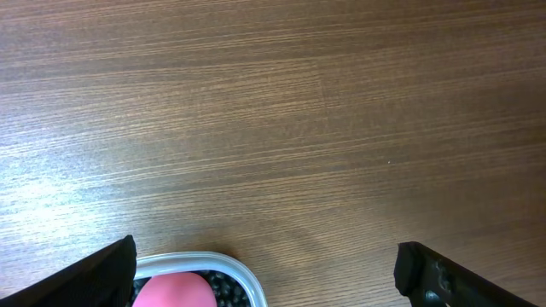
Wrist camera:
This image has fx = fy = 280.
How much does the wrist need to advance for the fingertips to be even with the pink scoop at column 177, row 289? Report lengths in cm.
Approx. 7.0 cm.

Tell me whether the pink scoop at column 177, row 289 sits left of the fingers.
Yes

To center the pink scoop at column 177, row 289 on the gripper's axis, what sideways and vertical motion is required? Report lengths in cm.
6.9 cm to the left, 10.4 cm down.

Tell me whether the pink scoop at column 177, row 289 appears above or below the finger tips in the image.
Below.

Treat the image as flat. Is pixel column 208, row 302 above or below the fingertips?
Below.

